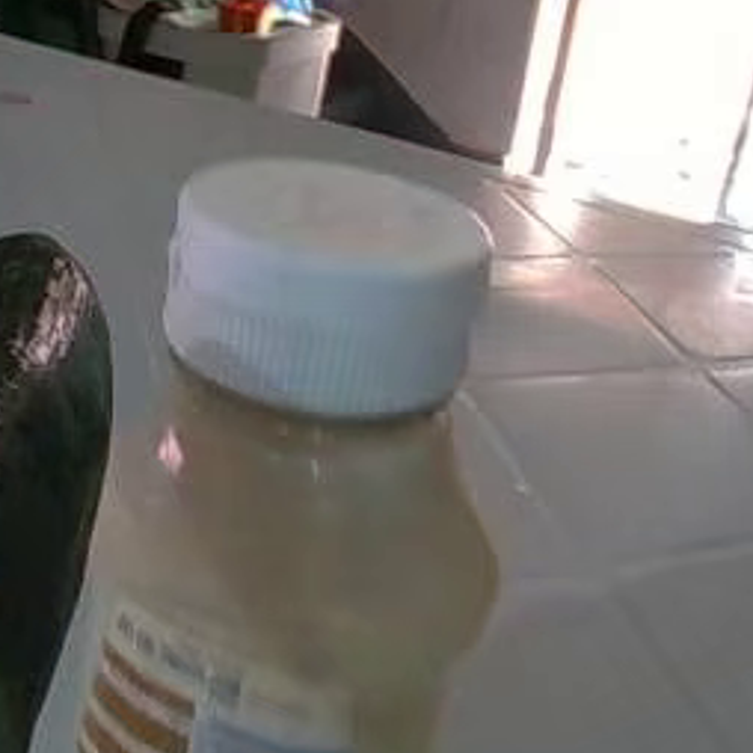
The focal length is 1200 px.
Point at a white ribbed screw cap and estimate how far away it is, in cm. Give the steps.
Position in the image: (327, 292)
Edge pixels: (172, 264), (476, 315)
Size in pixels = √((476 − 172)² + (315 − 264)²) = 308 px
True size ≈ 3.7 cm
Distance from the camera = focal length × true size ÷ size in pixels = 1200 × 3.7 ÷ 308 = 14.4 cm
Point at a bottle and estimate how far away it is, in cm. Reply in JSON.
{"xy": [286, 603], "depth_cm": 14.9}
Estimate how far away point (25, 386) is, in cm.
7.9
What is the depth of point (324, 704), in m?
0.152
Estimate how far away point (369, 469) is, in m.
0.149
